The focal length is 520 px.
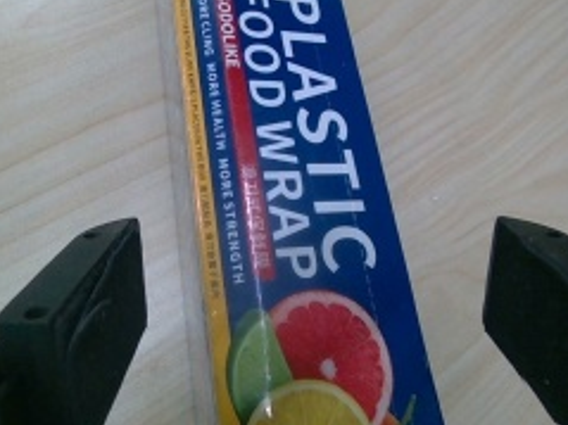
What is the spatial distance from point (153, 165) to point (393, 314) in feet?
0.33

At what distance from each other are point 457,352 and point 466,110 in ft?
0.33

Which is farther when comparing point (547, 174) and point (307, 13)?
point (547, 174)

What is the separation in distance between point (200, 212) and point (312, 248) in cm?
2.7

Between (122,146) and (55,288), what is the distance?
113 mm

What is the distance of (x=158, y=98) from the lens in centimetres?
18.6

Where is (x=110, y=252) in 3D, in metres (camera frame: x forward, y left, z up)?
(0.084, 0.029, -0.007)

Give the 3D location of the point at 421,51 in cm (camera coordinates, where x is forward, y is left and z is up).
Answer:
(22.3, -5.9, 6.9)

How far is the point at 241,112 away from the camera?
12.6cm

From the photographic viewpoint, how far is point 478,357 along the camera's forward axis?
17.9 cm

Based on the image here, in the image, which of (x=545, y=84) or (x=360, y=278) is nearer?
(x=360, y=278)

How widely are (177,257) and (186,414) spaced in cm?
4.8

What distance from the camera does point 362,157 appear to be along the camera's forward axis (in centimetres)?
13.0

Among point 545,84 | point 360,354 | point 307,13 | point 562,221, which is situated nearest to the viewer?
point 360,354

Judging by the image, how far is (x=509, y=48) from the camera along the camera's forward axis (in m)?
0.23

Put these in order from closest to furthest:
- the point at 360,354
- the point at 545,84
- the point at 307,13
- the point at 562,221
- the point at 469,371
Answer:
the point at 360,354, the point at 307,13, the point at 469,371, the point at 562,221, the point at 545,84

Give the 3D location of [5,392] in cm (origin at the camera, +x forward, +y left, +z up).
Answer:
(6.5, 3.6, -2.4)

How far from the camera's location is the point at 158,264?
0.542 ft

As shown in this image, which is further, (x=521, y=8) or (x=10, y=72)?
(x=521, y=8)

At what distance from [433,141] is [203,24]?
0.11m

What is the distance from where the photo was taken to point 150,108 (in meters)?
0.18

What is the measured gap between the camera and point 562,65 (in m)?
0.24

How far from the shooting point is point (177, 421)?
150 millimetres
